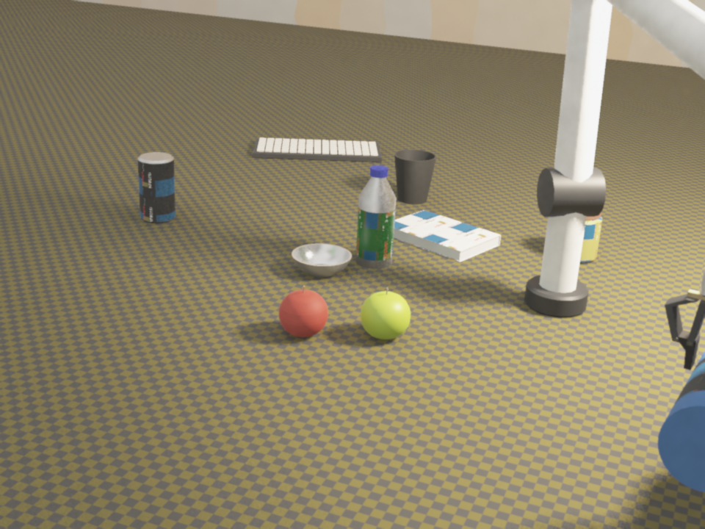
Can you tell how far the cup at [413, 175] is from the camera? Around 1.93 m
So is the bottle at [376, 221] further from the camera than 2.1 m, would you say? No
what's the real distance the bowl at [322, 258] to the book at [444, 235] Around 0.25 m
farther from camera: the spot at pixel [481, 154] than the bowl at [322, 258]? Yes
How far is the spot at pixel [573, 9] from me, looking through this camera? Around 1.36 m
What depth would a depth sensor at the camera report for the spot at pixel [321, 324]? Around 1.37 m
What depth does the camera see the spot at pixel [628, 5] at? Around 1.20 m
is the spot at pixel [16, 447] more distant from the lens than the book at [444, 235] No
